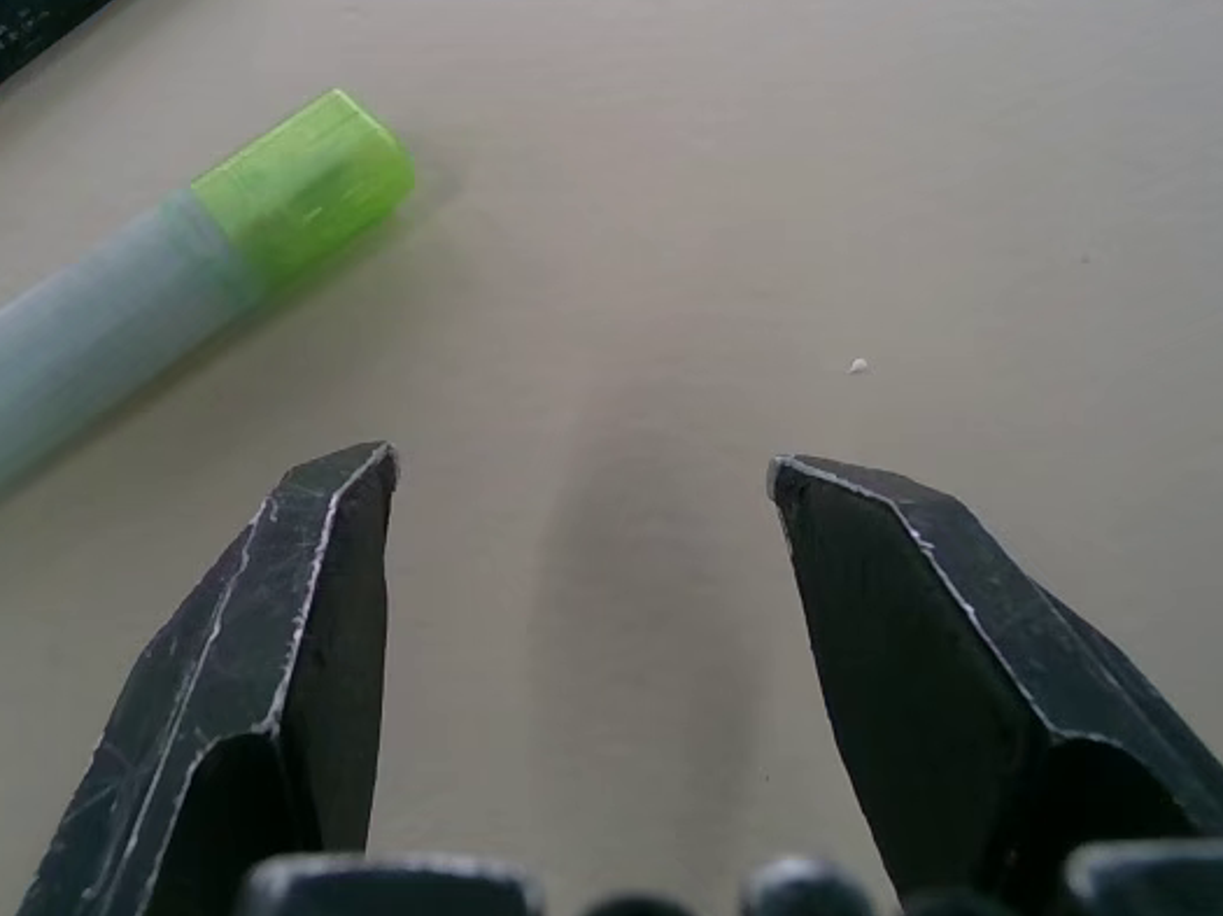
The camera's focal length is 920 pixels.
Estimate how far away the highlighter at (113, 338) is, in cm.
17.3
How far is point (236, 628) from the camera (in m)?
0.065
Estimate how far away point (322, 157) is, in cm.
16.6
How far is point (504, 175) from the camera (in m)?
0.171
